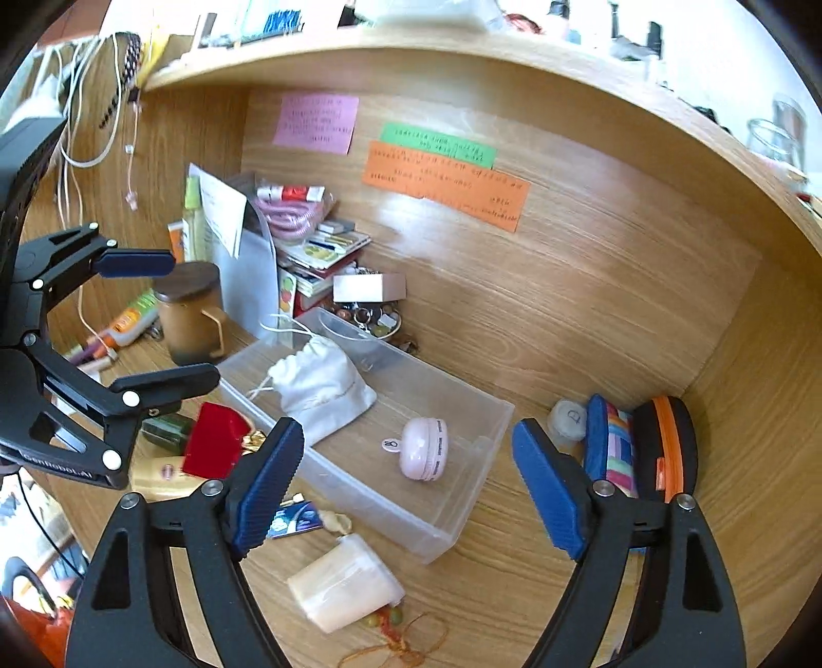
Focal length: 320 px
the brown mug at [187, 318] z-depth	29.1 centimetres
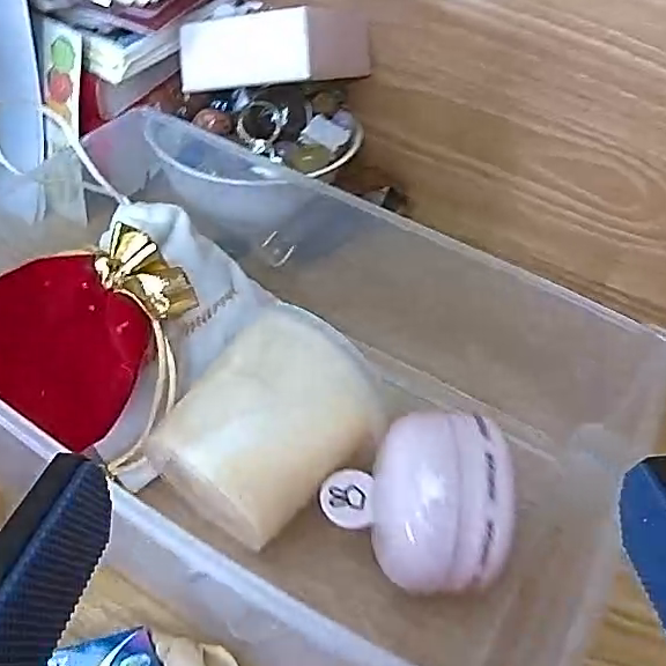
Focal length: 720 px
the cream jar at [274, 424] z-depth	21.8 centimetres
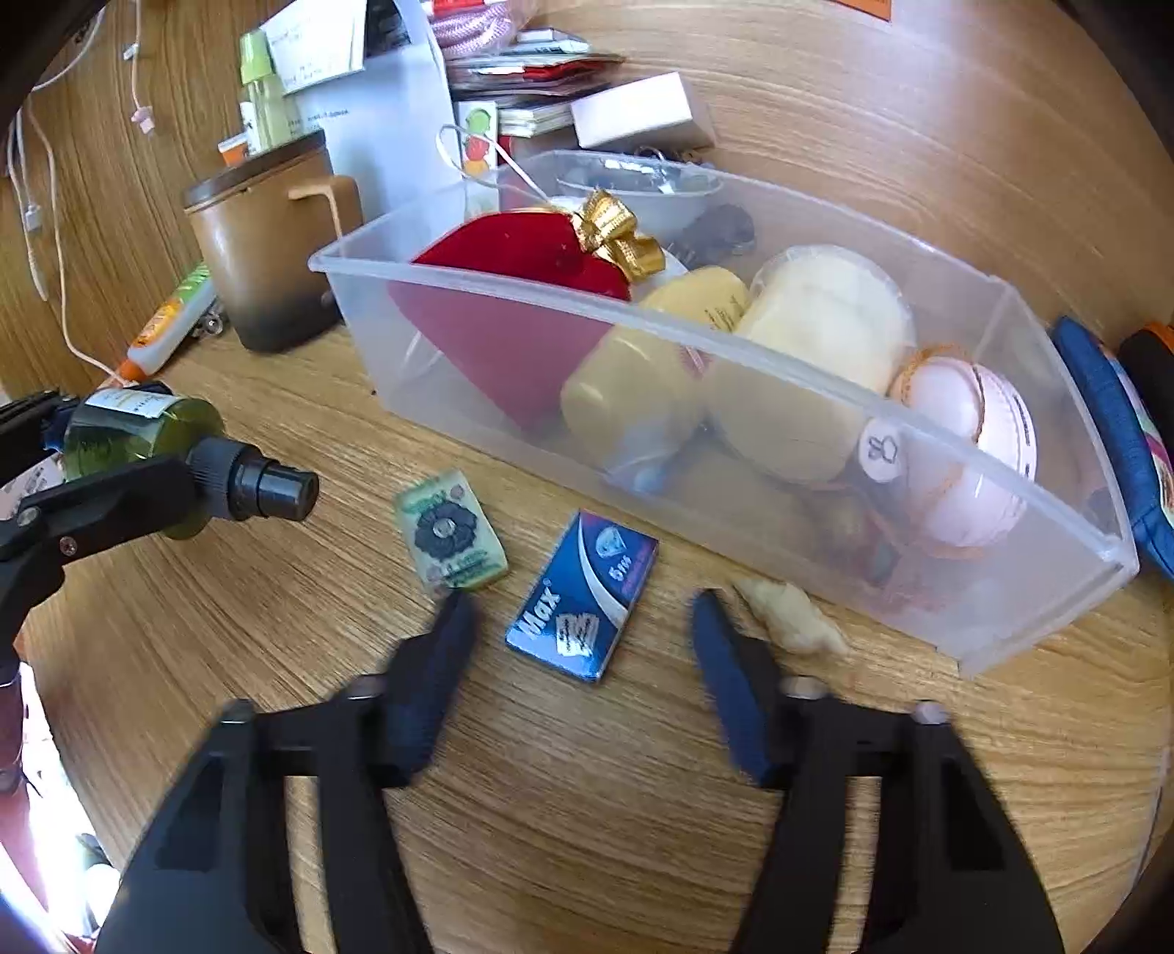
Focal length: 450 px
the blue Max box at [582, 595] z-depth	12.0 centimetres
